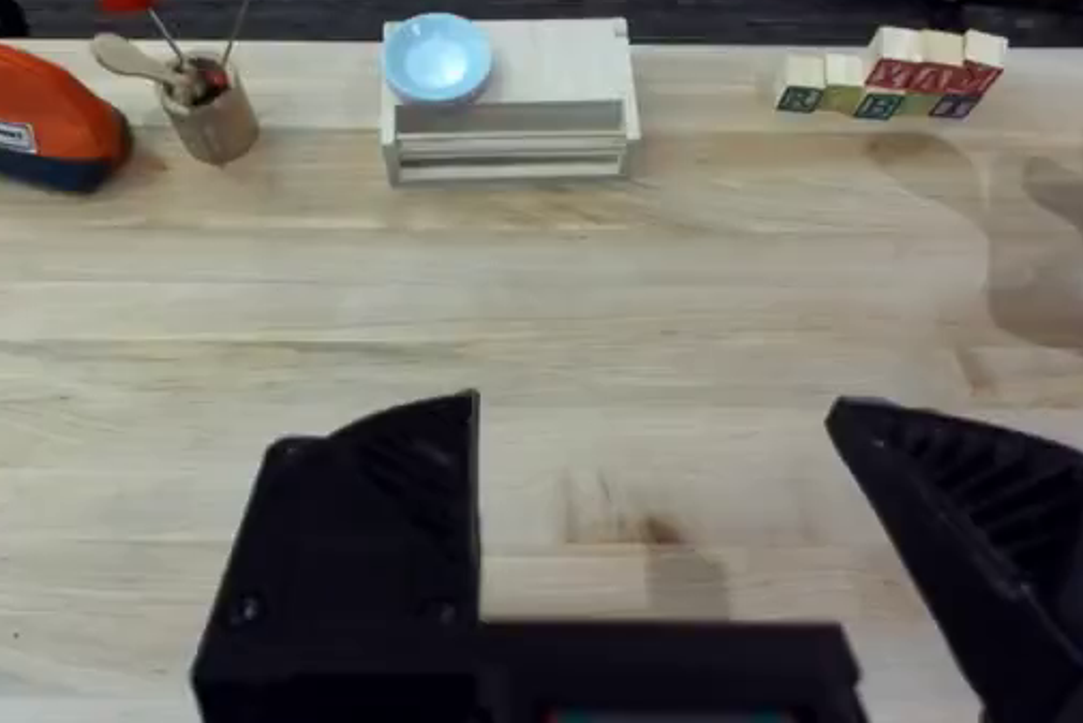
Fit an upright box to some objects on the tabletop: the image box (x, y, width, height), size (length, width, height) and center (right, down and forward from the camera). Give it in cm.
- white wooden box: [380, 19, 259, 166], [18.2, 10.9, 5.3], [-2.5, -19.5, 59.4] cm

